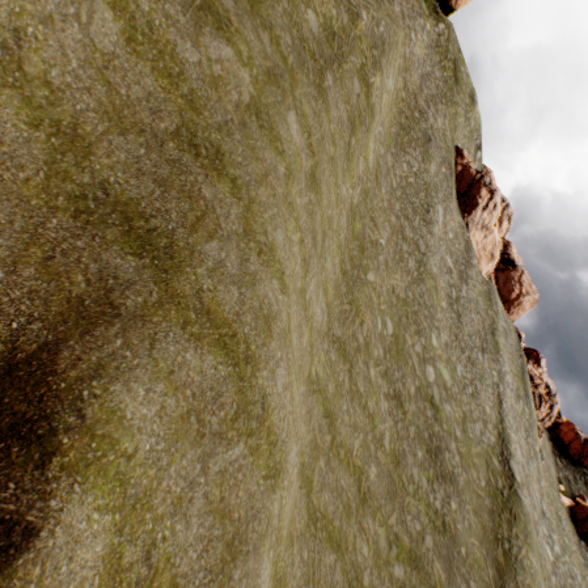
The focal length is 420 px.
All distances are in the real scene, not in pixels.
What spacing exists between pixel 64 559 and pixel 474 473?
28.2 metres

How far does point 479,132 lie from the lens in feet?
227

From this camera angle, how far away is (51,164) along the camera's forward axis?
8.45 meters

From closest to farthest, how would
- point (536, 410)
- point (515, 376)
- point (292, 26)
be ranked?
1. point (292, 26)
2. point (515, 376)
3. point (536, 410)

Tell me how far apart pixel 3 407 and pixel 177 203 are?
17.1 feet

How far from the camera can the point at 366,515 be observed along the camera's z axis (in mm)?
18112

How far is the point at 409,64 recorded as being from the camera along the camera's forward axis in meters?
42.1

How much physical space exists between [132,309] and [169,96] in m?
5.74

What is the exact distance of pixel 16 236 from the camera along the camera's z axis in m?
7.84

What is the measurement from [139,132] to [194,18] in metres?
4.65

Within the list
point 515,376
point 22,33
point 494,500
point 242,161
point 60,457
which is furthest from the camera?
point 515,376

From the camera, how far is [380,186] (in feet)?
94.3

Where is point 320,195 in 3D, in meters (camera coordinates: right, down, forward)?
(1.17, -4.20, 17.40)

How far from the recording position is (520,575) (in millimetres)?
27259

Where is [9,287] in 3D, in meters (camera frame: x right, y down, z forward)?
(-4.64, -0.16, 7.53)

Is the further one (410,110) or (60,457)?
(410,110)

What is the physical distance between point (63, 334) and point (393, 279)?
2309 cm

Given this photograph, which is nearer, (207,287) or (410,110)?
(207,287)

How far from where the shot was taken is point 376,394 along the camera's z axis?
22.2 meters

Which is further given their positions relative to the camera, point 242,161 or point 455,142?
point 455,142

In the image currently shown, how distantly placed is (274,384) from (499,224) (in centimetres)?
7560

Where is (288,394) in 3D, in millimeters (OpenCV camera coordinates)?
(-71, 2717, 11837)

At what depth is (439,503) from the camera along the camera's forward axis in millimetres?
23605
